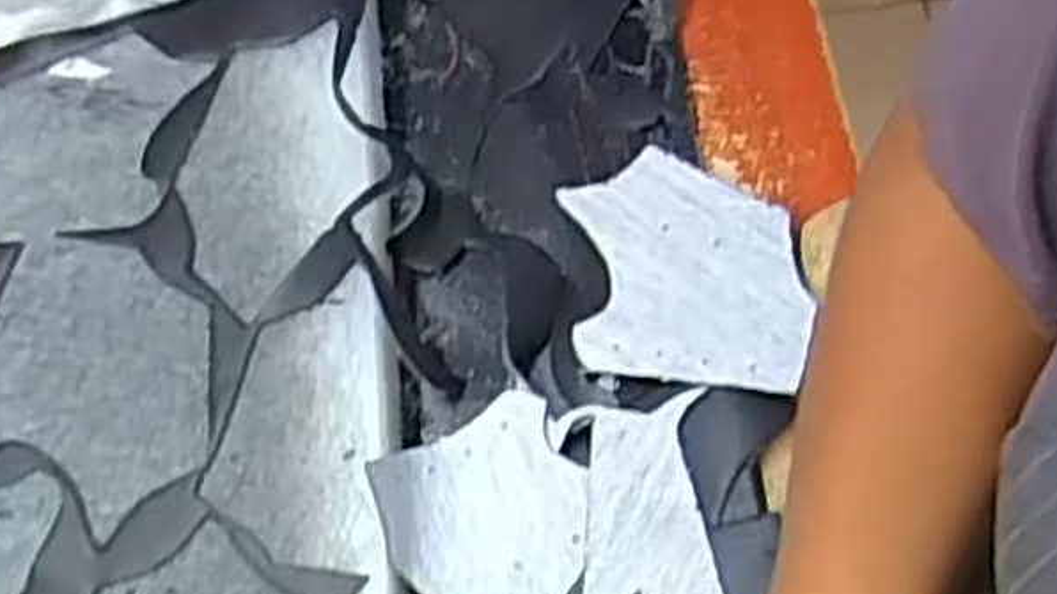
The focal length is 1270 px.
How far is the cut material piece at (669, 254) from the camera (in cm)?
54.6
